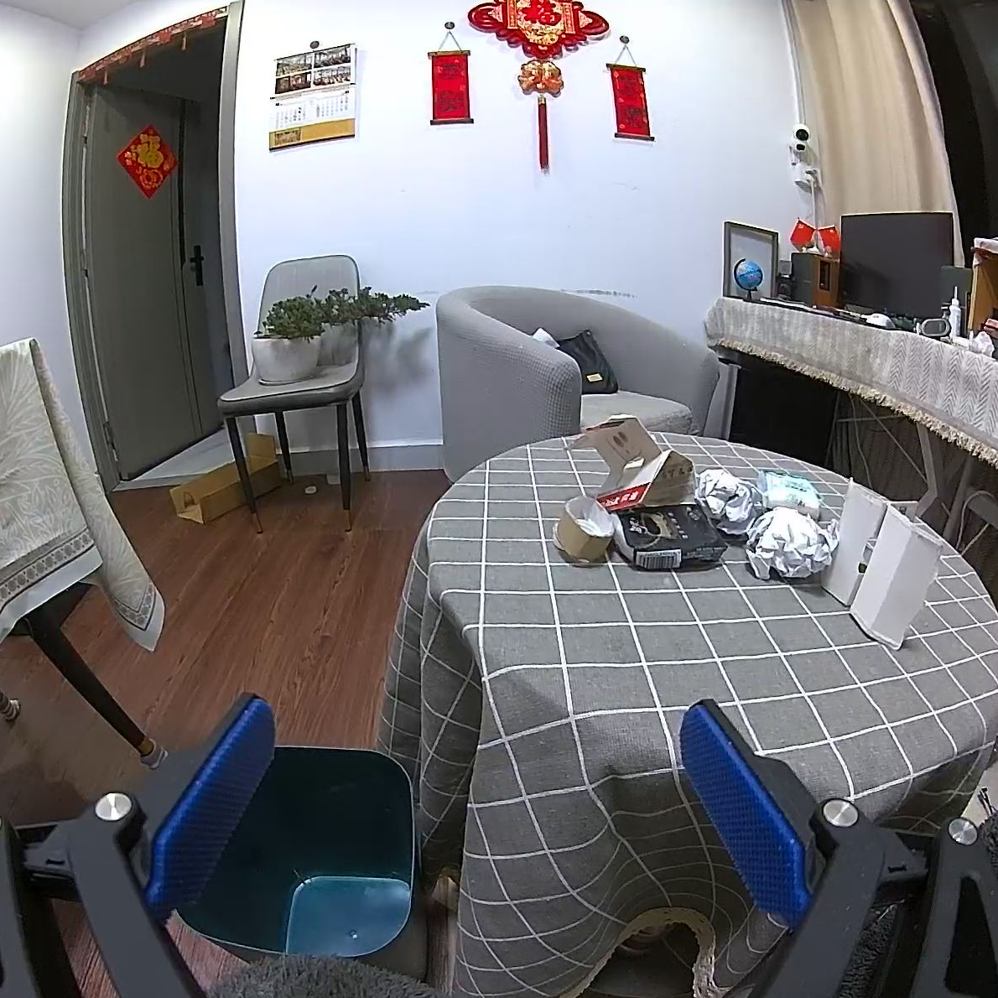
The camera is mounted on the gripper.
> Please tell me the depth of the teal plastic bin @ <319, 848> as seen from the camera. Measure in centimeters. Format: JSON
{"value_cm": 58.0}
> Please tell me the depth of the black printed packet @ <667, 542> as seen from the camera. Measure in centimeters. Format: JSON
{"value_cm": 31.8}
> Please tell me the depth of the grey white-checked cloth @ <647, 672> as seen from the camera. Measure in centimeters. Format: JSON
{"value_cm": 23.8}
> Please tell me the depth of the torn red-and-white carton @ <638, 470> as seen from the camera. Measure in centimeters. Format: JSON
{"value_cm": 34.8}
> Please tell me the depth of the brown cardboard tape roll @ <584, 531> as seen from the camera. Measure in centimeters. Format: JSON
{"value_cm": 31.7}
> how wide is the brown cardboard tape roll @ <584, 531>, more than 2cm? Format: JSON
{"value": true}
